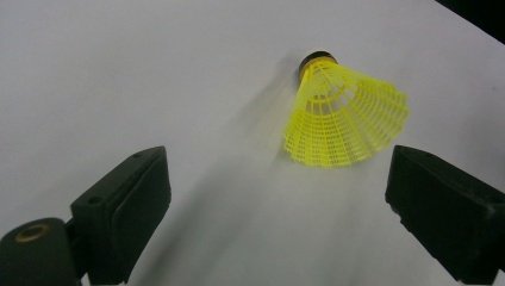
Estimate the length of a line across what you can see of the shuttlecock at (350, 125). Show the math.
Physical size ~ 6.0 cm
Edges: (295, 99), (387, 143)
Size in pixels = sqrt((387 - 295)**2 + (143 - 99)**2) = 102 px
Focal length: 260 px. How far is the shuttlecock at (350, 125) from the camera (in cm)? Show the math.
Depth = focal length * physical size / size in pixels = 260 * 6.0 / 102 = 15.3 cm
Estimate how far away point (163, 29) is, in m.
0.184
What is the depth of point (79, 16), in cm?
17.1
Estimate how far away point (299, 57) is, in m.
0.203
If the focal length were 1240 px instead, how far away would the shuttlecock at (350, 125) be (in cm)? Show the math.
Depth = focal length * physical size / size in pixels = 1240 * 6.0 / 102 = 72.9 cm
